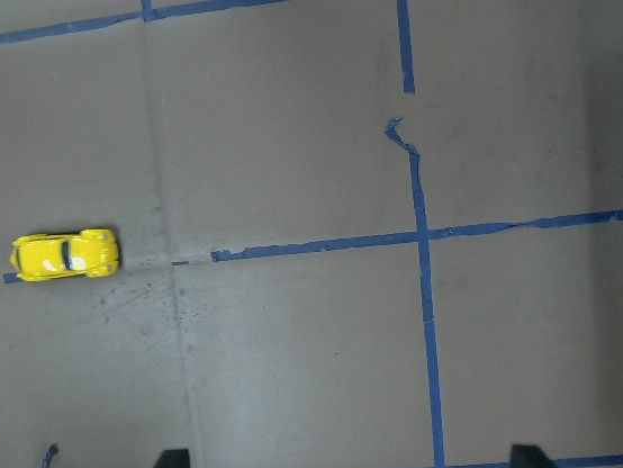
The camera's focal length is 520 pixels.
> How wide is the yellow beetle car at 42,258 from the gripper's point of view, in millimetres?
Maybe 41 mm.
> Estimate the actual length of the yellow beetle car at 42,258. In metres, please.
About 0.108 m, I think.
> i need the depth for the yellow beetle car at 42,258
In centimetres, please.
51.4 cm, roughly.
